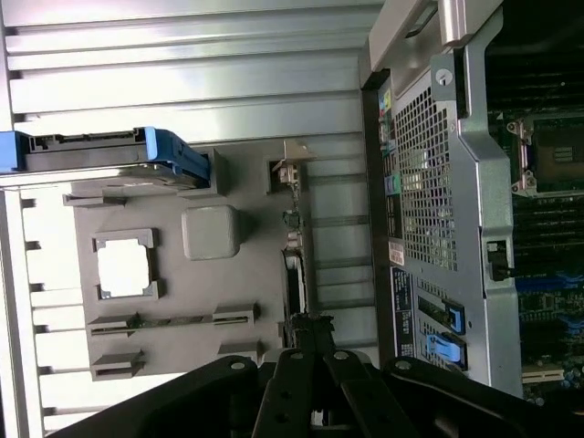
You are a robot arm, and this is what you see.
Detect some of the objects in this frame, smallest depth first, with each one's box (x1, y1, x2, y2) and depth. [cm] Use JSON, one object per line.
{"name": "gray rounded square block", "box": [182, 205, 241, 260], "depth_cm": 19.3}
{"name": "metal server chassis", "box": [360, 0, 521, 396], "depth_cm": 20.4}

